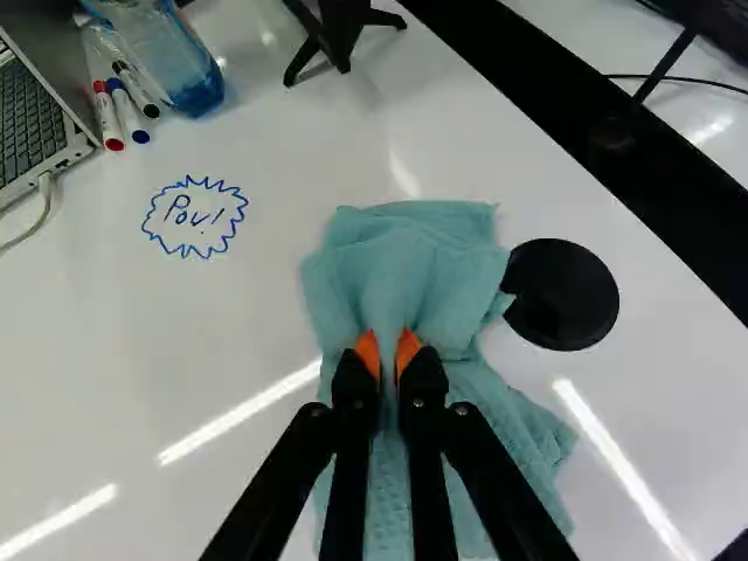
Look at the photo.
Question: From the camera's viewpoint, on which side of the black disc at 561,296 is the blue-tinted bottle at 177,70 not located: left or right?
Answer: right

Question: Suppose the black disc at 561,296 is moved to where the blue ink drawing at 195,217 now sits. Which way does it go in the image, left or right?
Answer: left

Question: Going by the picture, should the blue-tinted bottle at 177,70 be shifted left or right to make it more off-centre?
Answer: left

